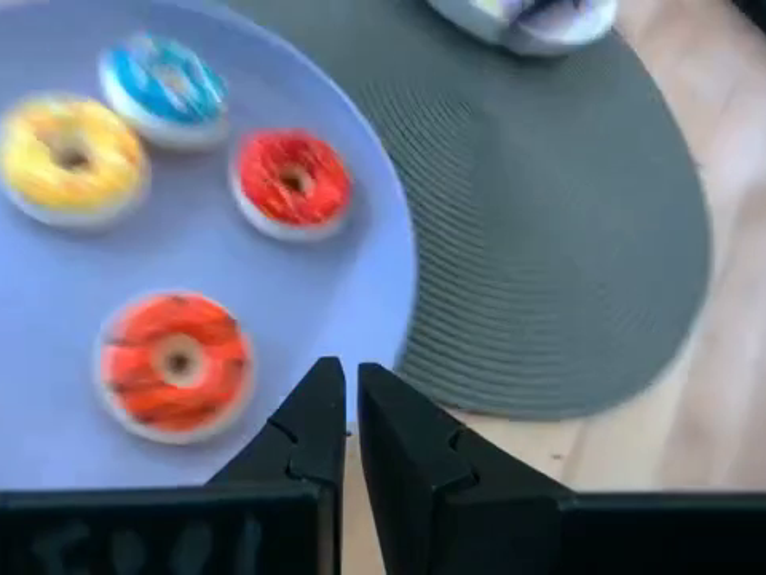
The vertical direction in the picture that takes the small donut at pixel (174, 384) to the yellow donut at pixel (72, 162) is up.
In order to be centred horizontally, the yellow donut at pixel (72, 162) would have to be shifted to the right.
